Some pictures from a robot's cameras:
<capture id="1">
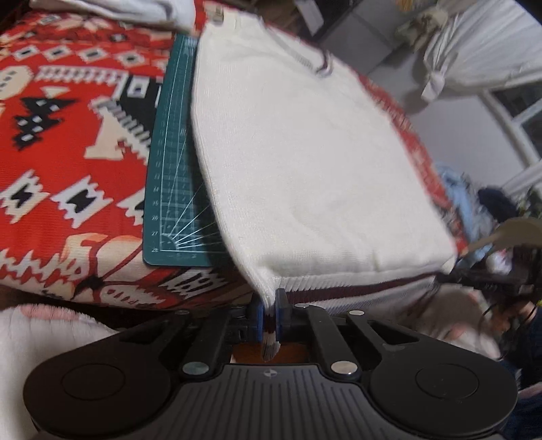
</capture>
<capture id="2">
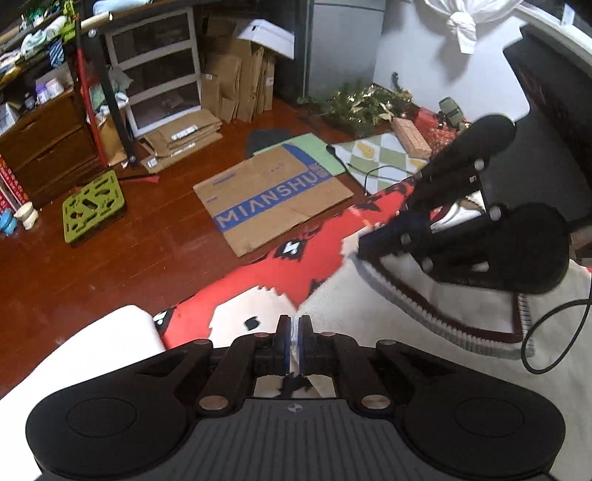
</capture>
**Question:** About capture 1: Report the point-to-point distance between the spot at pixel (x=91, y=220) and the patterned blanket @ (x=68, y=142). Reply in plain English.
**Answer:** The estimated distance from the patterned blanket @ (x=68, y=142) to the spot at pixel (x=91, y=220) is 6.3 centimeters.

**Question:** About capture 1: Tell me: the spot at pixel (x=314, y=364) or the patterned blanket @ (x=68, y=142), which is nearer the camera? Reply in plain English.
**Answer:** Looking at the spot at pixel (x=314, y=364) and the patterned blanket @ (x=68, y=142), what sits nearer the lens is the spot at pixel (x=314, y=364).

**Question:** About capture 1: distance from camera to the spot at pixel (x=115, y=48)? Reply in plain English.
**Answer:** The picture puts the spot at pixel (x=115, y=48) at a depth of 16.5 centimeters.

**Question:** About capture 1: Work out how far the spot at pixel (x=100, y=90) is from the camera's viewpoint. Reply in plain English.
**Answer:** The estimated depth of the spot at pixel (x=100, y=90) from the camera is 14.3 centimeters.

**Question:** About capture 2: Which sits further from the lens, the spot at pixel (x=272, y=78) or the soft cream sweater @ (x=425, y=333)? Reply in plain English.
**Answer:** Of the soft cream sweater @ (x=425, y=333) and the spot at pixel (x=272, y=78), the more distant from the viewpoint is the spot at pixel (x=272, y=78).

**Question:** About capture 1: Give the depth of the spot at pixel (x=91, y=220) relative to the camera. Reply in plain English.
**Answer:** The spot at pixel (x=91, y=220) has a depth from the camera of 11.5 centimeters.

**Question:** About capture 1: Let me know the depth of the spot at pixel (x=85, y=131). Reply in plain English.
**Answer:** The picture puts the spot at pixel (x=85, y=131) at a depth of 12.7 centimeters.

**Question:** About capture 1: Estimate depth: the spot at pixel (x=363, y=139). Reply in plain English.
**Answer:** From the look of it, the spot at pixel (x=363, y=139) is 33.5 centimeters from the camera.

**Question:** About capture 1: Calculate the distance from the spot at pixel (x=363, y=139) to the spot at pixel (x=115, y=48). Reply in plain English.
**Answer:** The distance separating the spot at pixel (x=363, y=139) and the spot at pixel (x=115, y=48) is roughly 34.5 centimeters.

